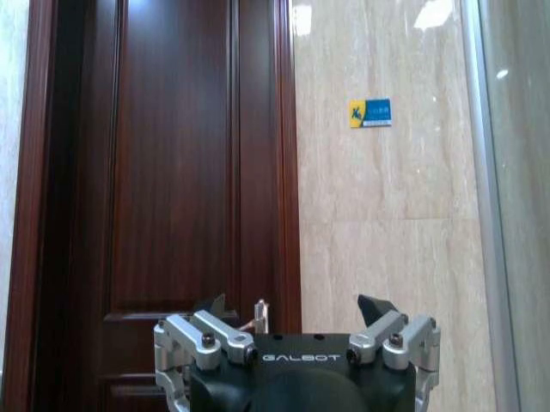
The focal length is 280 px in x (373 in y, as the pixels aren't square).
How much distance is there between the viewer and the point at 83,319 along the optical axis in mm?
878

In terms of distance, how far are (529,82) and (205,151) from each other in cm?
89.7

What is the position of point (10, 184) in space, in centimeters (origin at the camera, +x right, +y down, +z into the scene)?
(-83.6, -5.8, 86.9)

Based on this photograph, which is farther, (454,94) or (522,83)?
(454,94)

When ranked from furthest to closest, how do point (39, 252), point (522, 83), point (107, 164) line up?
point (107, 164) → point (39, 252) → point (522, 83)

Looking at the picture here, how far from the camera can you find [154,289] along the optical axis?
2.924ft

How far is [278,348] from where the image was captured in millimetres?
131

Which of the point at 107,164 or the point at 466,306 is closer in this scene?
the point at 466,306

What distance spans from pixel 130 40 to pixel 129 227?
1.628ft

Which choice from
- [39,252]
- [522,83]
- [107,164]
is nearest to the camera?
[522,83]

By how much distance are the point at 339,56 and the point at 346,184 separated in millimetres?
301

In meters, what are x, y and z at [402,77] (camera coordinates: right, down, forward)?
(0.374, -0.297, 0.838)

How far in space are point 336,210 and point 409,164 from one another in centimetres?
23.6

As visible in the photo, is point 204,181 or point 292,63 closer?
point 292,63

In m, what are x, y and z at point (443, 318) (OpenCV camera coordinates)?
(0.445, 0.220, 0.746)

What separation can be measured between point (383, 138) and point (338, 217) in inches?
8.77

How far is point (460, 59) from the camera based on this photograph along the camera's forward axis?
2.758 ft

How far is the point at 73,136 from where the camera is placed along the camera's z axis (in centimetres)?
92.9

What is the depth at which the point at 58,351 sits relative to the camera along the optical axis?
0.85 meters

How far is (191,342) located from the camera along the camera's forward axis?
130mm

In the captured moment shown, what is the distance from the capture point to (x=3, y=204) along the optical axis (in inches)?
33.87

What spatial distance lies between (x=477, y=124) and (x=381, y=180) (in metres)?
0.30

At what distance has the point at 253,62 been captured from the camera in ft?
3.16
